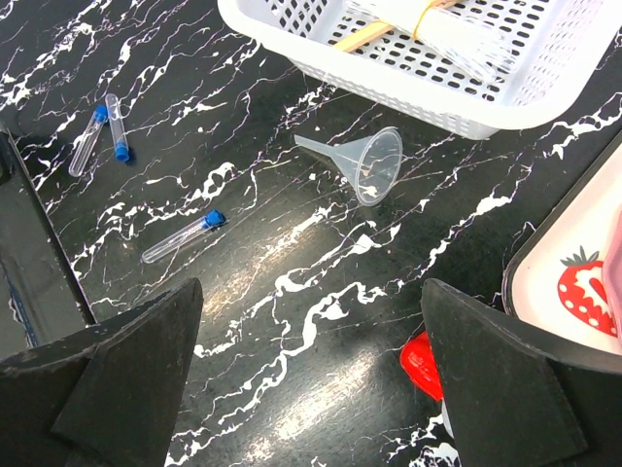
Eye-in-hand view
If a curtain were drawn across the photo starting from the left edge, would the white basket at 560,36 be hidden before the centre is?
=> no
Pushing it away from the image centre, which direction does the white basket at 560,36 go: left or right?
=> right
